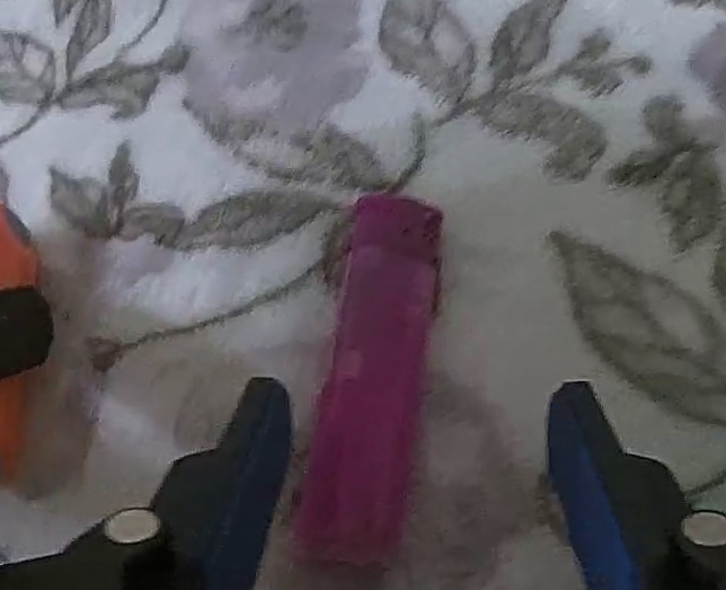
> How far away does the point at (290, 528) sit from the point where this was shot in millimetres?
138 mm
> Camera distance of the point at (680, 116) in millimetres?
165 mm
> Need to know if the point at (331, 188) is further from the camera than the point at (717, 538). (yes/no)
yes
> Order the point at (503, 274) and the point at (725, 531) by distance to the camera: which is closest?
the point at (725, 531)
